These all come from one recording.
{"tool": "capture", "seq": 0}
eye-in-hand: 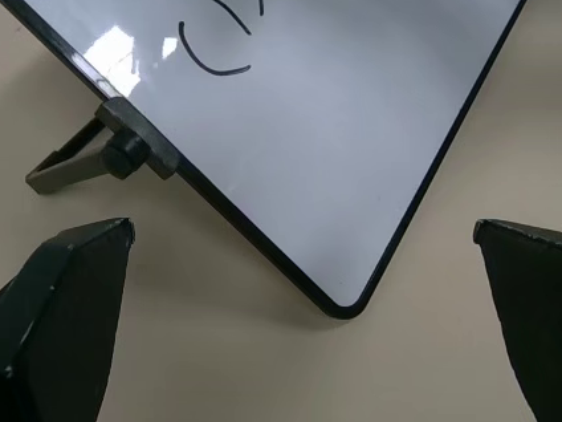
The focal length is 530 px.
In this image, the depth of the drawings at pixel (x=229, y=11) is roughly 20.6cm.
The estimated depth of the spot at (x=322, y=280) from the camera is 20.5cm.
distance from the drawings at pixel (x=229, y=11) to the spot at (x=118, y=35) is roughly 4.8cm
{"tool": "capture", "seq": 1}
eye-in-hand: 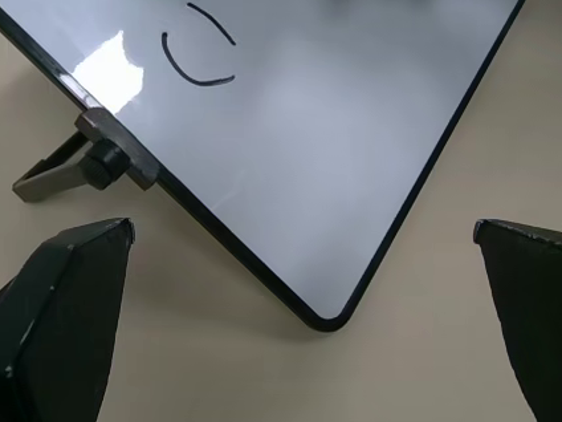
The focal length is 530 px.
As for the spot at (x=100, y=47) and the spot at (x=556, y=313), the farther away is the spot at (x=100, y=47).
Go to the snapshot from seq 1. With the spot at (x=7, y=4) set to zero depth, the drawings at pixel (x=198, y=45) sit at 3.6cm.
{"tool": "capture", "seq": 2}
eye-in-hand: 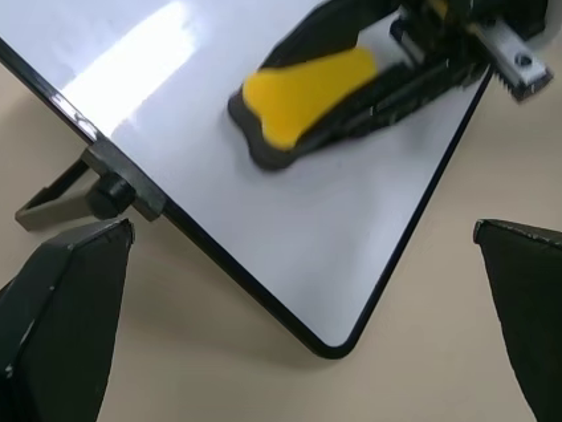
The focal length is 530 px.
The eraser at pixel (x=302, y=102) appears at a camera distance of 19.6cm.
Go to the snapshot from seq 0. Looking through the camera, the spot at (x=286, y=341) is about 20.7cm away.
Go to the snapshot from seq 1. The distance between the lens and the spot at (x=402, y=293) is 22.0cm.
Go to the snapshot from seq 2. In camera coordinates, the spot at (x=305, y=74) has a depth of 20.1cm.
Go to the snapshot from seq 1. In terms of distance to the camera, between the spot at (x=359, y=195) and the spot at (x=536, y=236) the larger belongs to the spot at (x=359, y=195).
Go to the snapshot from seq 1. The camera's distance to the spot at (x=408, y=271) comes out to 22.6cm.
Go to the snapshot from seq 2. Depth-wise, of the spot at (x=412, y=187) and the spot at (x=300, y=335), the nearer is the spot at (x=300, y=335).
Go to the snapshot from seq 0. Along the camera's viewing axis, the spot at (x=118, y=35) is 17.9cm out.
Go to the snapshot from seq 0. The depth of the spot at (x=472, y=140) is 26.5cm.
